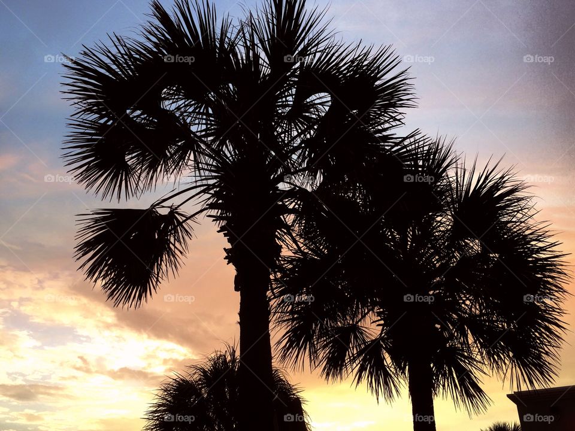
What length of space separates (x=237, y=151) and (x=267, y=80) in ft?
3.46

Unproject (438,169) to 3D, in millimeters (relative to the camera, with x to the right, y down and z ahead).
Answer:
(2764, -852, 8406)

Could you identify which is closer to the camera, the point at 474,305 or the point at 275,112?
the point at 275,112

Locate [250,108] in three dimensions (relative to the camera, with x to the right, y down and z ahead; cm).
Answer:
(-50, -144, 615)

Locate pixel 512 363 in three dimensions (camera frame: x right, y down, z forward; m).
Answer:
(3.72, 2.45, 7.59)

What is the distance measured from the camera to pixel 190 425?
365 inches

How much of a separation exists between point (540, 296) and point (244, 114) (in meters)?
5.44

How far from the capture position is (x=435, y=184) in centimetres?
805

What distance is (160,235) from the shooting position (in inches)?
281

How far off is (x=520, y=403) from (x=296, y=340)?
11.8 metres

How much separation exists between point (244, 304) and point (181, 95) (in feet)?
10.0

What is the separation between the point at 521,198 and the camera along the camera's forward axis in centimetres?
788

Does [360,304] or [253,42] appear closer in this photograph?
[253,42]

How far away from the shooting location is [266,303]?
6.02 metres

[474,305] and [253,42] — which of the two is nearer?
[253,42]

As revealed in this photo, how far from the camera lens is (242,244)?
19.7ft

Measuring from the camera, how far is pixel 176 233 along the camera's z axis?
7.37m

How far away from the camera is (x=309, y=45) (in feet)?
21.2

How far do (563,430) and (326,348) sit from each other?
32.9 ft

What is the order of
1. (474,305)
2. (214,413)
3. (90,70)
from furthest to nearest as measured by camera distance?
(214,413)
(474,305)
(90,70)

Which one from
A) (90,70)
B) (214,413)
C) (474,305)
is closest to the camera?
(90,70)

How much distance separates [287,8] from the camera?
20.7ft

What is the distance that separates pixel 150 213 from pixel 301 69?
3129mm
